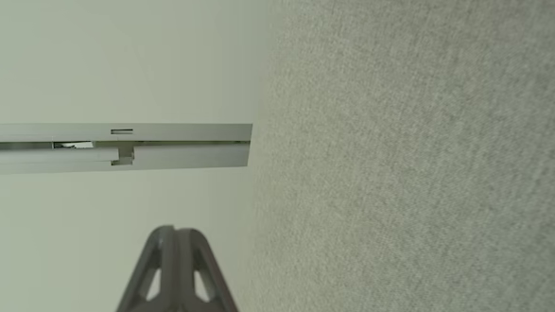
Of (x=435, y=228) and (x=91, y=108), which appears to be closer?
(x=435, y=228)

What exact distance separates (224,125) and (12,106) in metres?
0.31

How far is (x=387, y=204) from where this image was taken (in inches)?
8.73

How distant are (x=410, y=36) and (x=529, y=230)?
91mm

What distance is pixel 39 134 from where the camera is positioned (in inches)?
24.79

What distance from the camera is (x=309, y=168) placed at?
0.973 feet

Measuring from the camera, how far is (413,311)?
204 mm

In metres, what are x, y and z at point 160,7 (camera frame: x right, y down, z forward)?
(-0.153, -0.199, 0.627)

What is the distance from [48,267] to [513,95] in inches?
28.36

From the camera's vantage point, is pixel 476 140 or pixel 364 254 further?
pixel 364 254

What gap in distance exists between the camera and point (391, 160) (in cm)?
22.0

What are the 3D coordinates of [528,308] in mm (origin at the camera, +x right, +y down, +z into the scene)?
(75, 47, 157)

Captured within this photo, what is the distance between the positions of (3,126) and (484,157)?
62.7 centimetres

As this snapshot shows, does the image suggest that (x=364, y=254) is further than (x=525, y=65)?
Yes

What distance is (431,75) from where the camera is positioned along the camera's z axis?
19.9 centimetres

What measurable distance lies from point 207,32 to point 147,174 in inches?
8.95

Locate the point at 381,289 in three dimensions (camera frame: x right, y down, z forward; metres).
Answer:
(0.047, 0.061, 0.224)

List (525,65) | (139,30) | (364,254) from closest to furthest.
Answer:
(525,65), (364,254), (139,30)

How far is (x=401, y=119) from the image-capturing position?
215 mm

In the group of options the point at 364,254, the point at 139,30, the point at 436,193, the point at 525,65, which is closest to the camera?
the point at 525,65

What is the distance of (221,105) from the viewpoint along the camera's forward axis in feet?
2.35

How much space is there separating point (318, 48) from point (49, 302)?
0.67 metres

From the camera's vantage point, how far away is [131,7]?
0.61 meters
